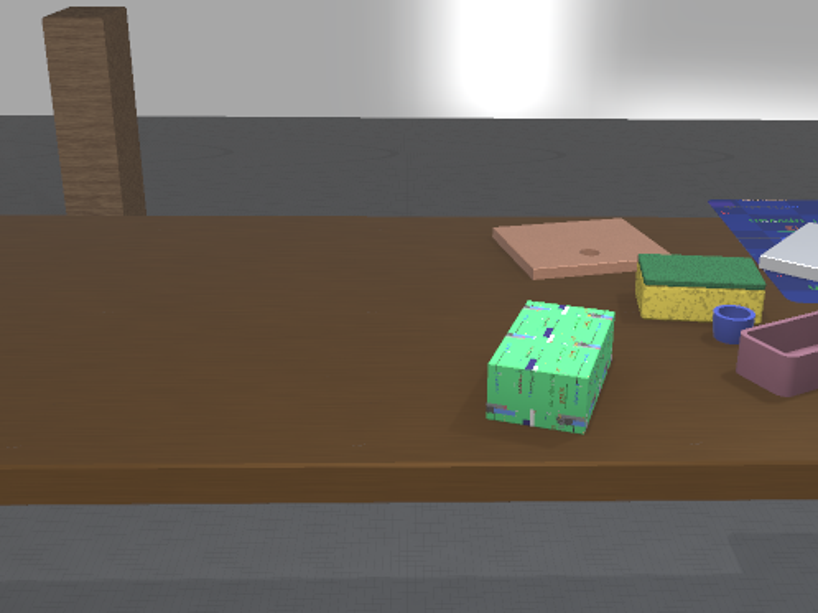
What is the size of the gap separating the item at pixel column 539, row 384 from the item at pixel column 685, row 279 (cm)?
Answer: 9.2
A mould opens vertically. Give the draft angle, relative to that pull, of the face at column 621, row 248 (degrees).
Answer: 90
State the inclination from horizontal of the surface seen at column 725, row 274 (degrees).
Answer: 1
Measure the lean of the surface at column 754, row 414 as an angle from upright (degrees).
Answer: 90
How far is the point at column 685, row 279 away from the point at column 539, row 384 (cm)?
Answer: 23.0
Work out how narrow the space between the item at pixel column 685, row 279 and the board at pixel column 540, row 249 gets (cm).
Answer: 4.9
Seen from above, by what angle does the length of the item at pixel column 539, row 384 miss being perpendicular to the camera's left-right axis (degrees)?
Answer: 19
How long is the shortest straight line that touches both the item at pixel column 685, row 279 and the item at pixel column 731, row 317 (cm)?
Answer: 1.1
